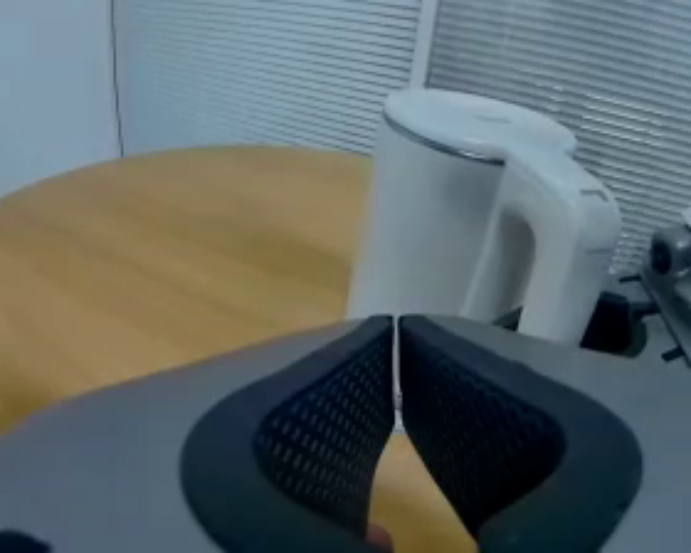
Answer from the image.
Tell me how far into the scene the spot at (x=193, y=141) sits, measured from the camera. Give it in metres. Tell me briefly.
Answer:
From the lens, the spot at (x=193, y=141) is about 1.057 metres away.
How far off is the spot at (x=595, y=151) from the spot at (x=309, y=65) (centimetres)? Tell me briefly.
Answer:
distance from the spot at (x=309, y=65) to the spot at (x=595, y=151) is roughly 69.0 centimetres
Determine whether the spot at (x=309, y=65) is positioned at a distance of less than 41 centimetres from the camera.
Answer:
No.
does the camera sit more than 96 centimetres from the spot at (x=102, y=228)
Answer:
No.
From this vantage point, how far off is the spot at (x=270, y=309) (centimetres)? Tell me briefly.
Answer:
The estimated depth of the spot at (x=270, y=309) from the camera is 39.8 centimetres.
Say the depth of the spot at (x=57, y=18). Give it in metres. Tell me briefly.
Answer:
The camera is separated from the spot at (x=57, y=18) by 0.827 metres.
